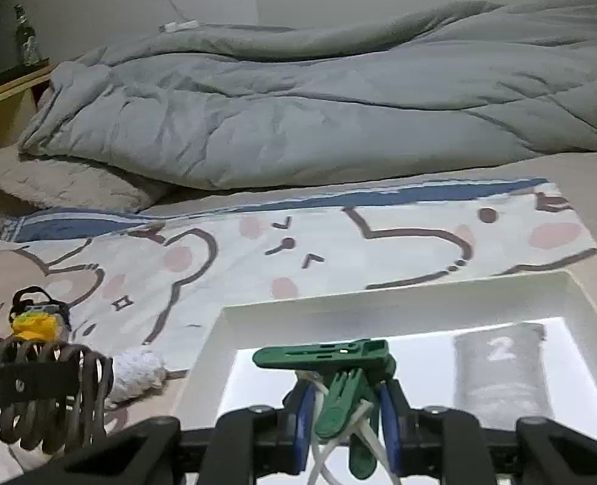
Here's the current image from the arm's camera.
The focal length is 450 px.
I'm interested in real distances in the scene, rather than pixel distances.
Question: How distant is the spot at pixel (x=583, y=349) from the spot at pixel (x=139, y=106)? Roughly is fine. Answer in a sentence.
Answer: Measured point to point, the spot at pixel (x=139, y=106) and the spot at pixel (x=583, y=349) are 33 inches apart.

Question: Could you tell me how far apart the spot at pixel (x=433, y=85) and the spot at pixel (x=6, y=78) really are? Roughly is fine. Reply in plain English.
Answer: Straight-line distance, the spot at pixel (x=433, y=85) to the spot at pixel (x=6, y=78): 45 inches.

Question: If you measured from the camera, would the spot at pixel (x=583, y=349) or the spot at pixel (x=465, y=51) be closer? Answer in a sentence.
Answer: Comparing the spot at pixel (x=583, y=349) and the spot at pixel (x=465, y=51), the smaller distance from the camera belongs to the spot at pixel (x=583, y=349).

Question: Say the depth of the spot at pixel (x=433, y=85). Roughly is fine. Answer in a sentence.
Answer: Along the camera's viewing axis, the spot at pixel (x=433, y=85) is 29 inches out.

